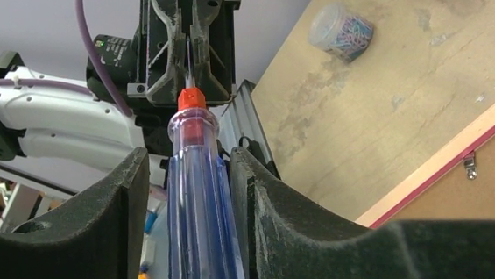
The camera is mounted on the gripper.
Q: Find the distance between the small metal clip and the camera. Answer in meters.
A: Approx. 0.275m
Q: What is the separation between the fingertips and the screwdriver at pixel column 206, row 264? Answer in meters.
A: Approx. 0.060m
Q: Is the small metal clip on the left or right of the gripper as seen in the photo?
A: Right
